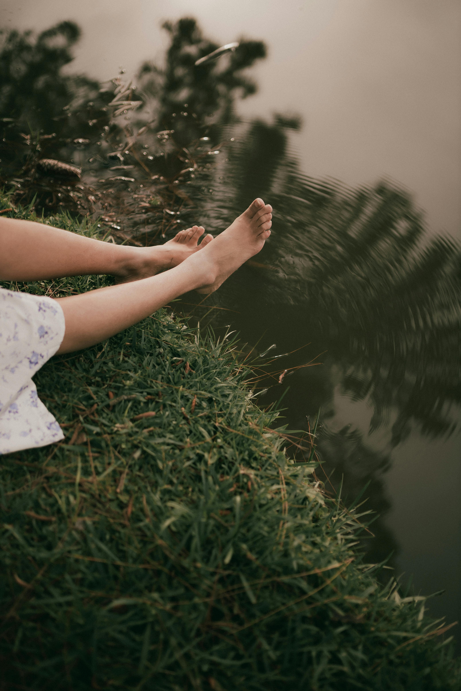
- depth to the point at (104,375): 73.3 cm.
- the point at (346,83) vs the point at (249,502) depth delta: 89.1 cm.
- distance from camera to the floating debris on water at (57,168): 113.8 cm.
